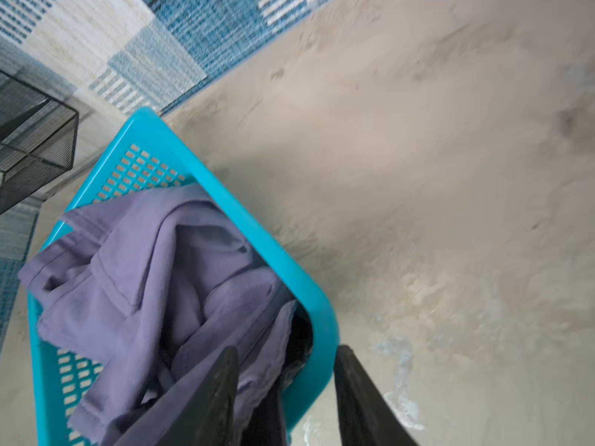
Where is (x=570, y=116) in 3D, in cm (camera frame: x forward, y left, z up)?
(20.2, -21.0, 7.6)

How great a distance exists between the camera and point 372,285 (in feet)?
0.753

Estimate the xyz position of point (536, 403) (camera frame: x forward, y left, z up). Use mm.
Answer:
(169, -153, -108)

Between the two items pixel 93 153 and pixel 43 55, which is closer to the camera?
pixel 43 55

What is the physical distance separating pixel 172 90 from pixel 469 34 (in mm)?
481

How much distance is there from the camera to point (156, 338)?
19.8cm

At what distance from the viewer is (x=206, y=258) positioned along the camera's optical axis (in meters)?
0.242

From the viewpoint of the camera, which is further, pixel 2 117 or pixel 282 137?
pixel 2 117

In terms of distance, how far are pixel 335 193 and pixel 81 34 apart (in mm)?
475

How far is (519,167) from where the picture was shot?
20.7 centimetres

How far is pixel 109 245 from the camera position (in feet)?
0.795

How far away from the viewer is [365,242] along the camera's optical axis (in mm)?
243

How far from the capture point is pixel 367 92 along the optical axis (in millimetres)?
287

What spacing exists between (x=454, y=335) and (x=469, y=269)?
48 mm

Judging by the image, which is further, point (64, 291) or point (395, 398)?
point (64, 291)

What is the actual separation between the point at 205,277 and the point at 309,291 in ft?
0.466

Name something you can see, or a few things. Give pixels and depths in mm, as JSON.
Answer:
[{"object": "blue basket", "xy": [281, 261], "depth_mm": 151}, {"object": "purple trousers", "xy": [150, 278], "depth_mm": 198}]

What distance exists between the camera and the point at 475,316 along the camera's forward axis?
7.61 inches
